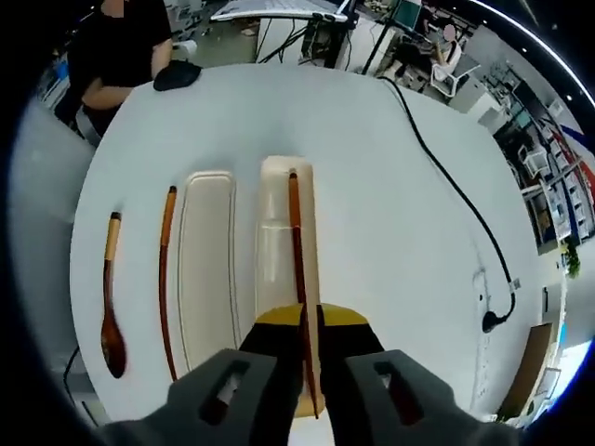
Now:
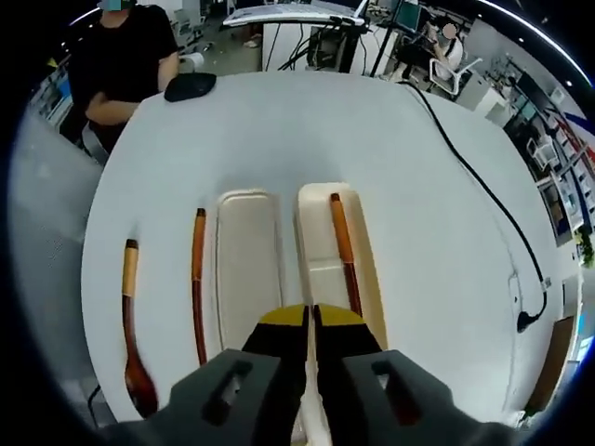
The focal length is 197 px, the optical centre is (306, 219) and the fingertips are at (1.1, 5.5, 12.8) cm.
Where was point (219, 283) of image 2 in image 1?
[182, 248]
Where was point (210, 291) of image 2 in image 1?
[174, 255]
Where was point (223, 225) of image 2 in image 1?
[189, 201]
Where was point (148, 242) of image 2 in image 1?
[128, 215]
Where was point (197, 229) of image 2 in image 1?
[168, 203]
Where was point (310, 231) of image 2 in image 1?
[266, 199]
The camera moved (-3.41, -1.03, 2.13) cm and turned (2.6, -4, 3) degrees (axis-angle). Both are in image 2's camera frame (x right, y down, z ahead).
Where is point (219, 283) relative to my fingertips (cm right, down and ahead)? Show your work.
Match in image 1: (182, 248)
Lens distortion: large, but it has little effect on this depth
Corrected for the turn = (182, 248) rotated by (-2.6, 4, -3) degrees = (201, 262)
Shift in y = 262 - 283 = -21 px
Pixels from centre = 262 - 219 = 43 px
Depth = (focal length * move down - pixels from centre * move ahead) / shift = (197 * (-1.03) - 43 * 2.13) / (-21) = (-202.91 - 91.59) / (-21) = -294.5 / (-21) = 14.0 cm
Right of the camera ~ -7.0 cm
Down from the camera ~ 5.1 cm
Offset = (right, down, depth) - fingertips = (-7.0, 5.1, 14.0) - (1.1, 5.5, 12.8) = (-8.1, -0.4, 1.2) cm
Between the fingers? no
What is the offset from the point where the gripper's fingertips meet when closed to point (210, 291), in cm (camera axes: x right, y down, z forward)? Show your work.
Match in image 1: (174, 255)
Lens distortion: too large to triangulate
Depth ~ 13.8 cm
Right of the camera ~ -7.8 cm
Down from the camera ~ 5.8 cm
Offset = (right, down, depth) - fingertips = (-7.8, 5.8, 13.8) - (1.1, 5.5, 12.8) = (-8.9, 0.3, 1.0) cm
Between the fingers? no
